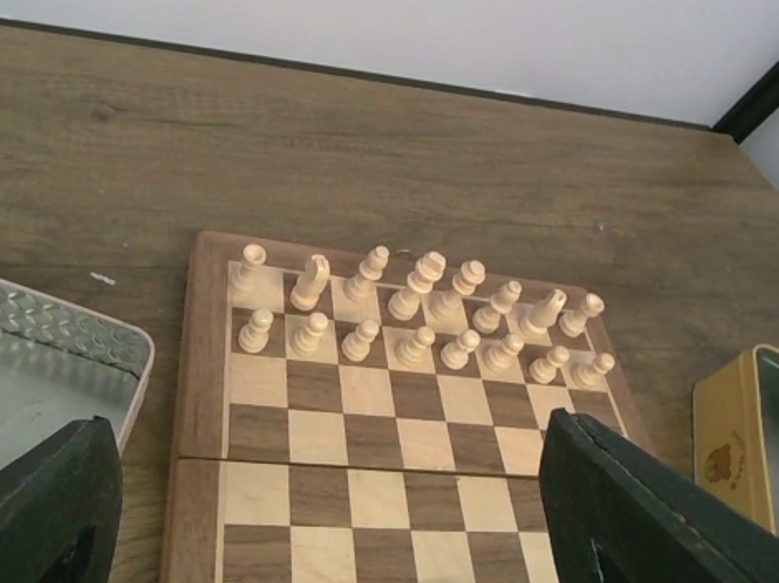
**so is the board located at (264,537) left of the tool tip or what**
yes

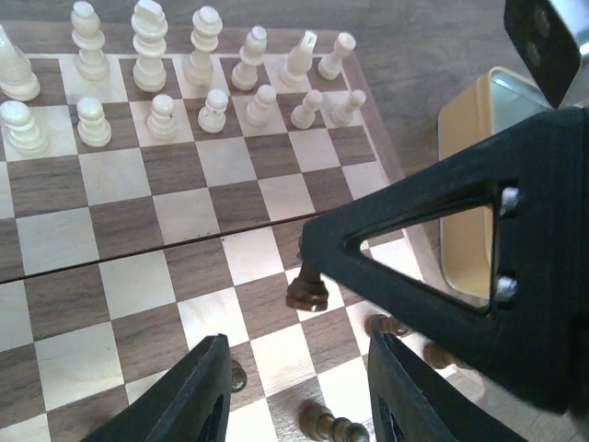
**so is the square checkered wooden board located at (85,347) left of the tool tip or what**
yes

